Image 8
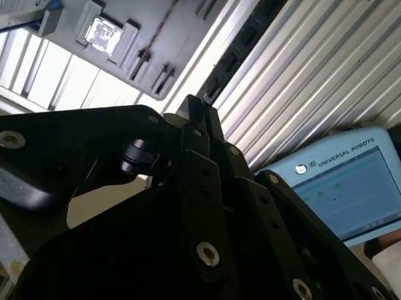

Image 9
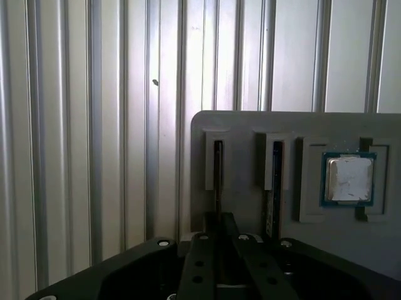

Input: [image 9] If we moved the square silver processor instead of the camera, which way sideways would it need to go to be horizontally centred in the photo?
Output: Left
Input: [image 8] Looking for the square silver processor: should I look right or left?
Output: Left
